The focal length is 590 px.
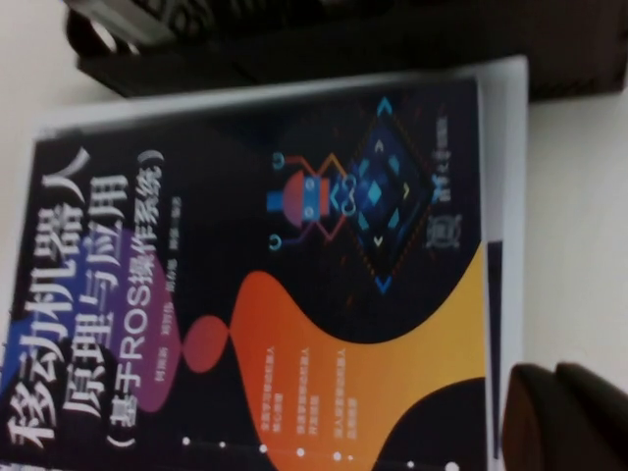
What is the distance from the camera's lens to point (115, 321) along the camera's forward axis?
305 mm

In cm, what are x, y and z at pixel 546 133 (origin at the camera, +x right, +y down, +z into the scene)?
(11.6, -5.7, 29.9)

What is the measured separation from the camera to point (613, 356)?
26.8cm

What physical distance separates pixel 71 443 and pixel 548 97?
0.29m

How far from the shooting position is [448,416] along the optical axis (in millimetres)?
229

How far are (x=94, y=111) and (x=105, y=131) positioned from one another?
0.03 m

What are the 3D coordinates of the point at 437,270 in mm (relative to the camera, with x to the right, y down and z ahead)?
(51, 9, 243)

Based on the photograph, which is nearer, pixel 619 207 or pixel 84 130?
pixel 619 207

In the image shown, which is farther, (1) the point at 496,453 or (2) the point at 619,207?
(2) the point at 619,207

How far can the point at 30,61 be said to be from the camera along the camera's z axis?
44.3 centimetres

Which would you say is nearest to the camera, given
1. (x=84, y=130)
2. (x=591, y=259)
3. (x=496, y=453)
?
(x=496, y=453)

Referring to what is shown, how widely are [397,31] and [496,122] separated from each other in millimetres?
59

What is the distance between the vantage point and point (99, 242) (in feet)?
1.06

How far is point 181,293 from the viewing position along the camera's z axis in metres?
0.29

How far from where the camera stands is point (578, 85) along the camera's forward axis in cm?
27.5

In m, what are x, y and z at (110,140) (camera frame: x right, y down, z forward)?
(-0.114, -0.061, 0.337)

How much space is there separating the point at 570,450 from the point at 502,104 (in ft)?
0.67

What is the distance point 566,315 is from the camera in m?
0.28

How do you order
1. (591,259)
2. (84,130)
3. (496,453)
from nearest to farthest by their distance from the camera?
(496,453)
(591,259)
(84,130)

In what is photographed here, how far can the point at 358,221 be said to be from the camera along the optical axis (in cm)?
26.1

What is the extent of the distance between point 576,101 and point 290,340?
0.18m

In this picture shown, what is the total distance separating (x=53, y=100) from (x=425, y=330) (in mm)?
327
